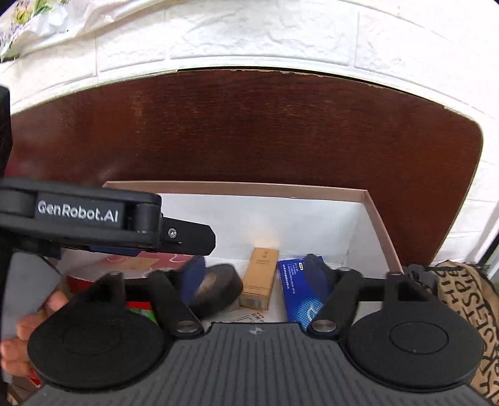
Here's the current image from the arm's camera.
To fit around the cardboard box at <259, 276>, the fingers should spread 32 millimetres.
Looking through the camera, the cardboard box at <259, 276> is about 244 millimetres away.
